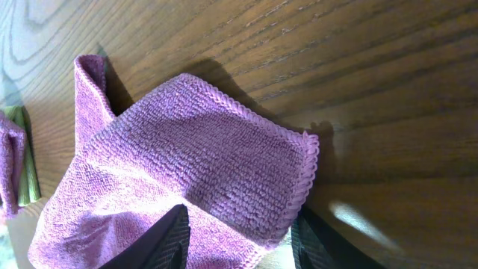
Q1. Along the approach direction, how far must the gripper still advance to reach the purple cloth at pixel column 190, row 152?
A1. 1.0cm

Q2. How far left or right should I steer the arm to line up with the purple cloth at pixel column 190, row 152?
A2. Left 1.8cm

Q3. i need the depth for the green cloth at pixel column 28, row 187
a: 21.4cm
b: 36.5cm
A3. b

Q4. Left/right offset of the green cloth at pixel column 28, row 187 with respect to the end effector?
a: right 31.8cm
b: left 31.8cm
A4. b

Q5. How much up or down, in end-effector terms, separates the jaws' aim from the purple cloth at pixel column 190, row 152?
a: down 2.6cm
b: up 2.6cm
A5. b

